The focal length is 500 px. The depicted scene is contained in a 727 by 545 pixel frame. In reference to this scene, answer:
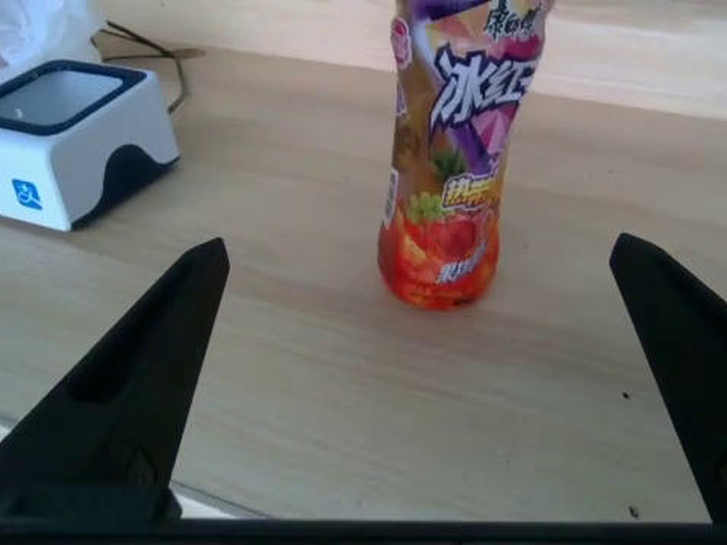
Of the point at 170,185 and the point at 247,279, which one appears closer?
the point at 247,279

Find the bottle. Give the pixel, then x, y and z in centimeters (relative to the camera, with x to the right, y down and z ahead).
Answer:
(443, 168), at (3.3, -4.3, 20.4)

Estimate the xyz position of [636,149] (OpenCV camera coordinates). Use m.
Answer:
(0.227, -0.102, 0.403)

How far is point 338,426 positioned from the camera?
0.697 feet

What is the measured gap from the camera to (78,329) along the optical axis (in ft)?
0.85

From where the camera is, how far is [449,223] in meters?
0.22

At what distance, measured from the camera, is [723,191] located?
0.35 m

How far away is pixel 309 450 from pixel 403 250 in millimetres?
98

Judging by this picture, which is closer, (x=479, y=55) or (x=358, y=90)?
(x=479, y=55)

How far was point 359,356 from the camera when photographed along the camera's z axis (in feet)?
0.79

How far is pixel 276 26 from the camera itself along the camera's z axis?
595 mm

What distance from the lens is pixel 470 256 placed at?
23.2cm

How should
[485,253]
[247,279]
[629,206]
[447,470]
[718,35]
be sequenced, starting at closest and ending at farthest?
[447,470] → [485,253] → [247,279] → [629,206] → [718,35]

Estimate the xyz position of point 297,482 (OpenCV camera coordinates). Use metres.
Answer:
(-0.025, 0.081, 0.195)

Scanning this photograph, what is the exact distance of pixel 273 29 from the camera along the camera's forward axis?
1.962ft

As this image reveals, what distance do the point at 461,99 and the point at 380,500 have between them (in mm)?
152

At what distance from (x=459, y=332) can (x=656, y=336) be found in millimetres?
152

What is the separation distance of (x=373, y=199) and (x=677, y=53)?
1.087 feet
